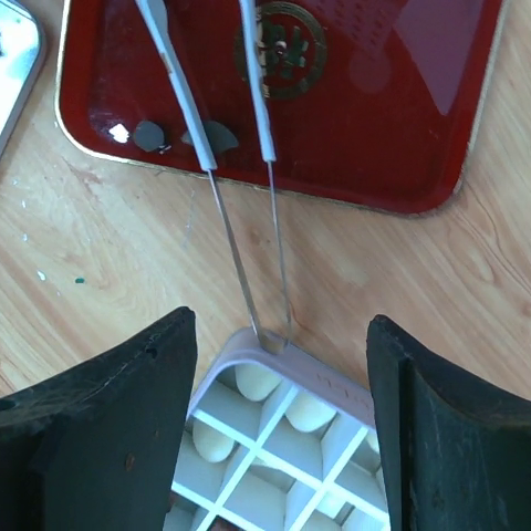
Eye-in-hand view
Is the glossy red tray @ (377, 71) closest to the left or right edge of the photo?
right

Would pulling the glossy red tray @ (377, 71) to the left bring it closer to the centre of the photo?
yes

